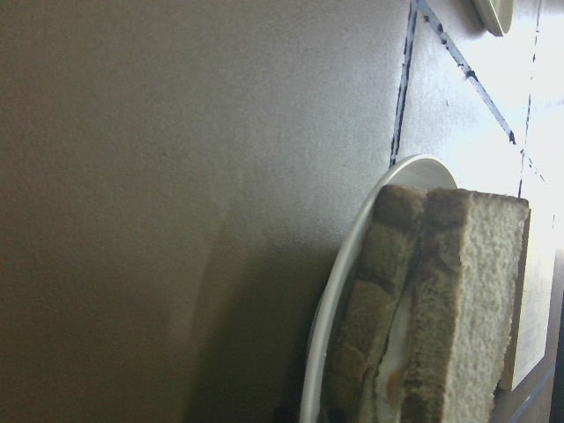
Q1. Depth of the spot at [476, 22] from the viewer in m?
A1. 0.351 metres.

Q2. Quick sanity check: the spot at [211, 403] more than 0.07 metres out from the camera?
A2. Yes.

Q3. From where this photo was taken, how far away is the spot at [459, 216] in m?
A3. 0.143 metres.

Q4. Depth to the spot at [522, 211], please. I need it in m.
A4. 0.199 metres.

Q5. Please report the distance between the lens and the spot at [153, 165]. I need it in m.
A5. 0.120 metres.

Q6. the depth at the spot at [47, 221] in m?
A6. 0.099 metres.

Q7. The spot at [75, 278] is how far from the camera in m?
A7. 0.105 metres.

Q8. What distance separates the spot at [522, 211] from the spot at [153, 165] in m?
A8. 0.174 metres.

